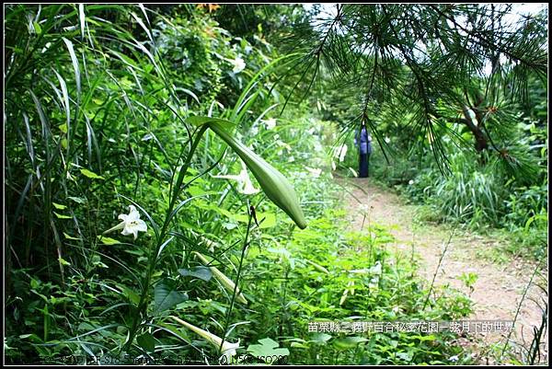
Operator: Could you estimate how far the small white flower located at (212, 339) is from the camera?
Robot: 1.17 metres
